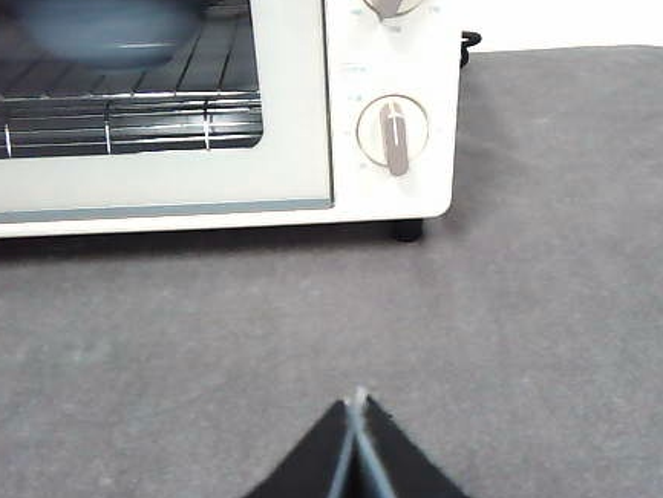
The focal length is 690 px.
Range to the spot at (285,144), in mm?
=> 357 millimetres
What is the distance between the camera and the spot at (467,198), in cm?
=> 45.5 centimetres
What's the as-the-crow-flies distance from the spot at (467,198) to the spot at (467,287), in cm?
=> 10.5 centimetres
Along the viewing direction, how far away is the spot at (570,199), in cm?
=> 45.1 centimetres
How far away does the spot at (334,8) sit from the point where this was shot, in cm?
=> 31.9 centimetres
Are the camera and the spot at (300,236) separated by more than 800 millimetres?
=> nope
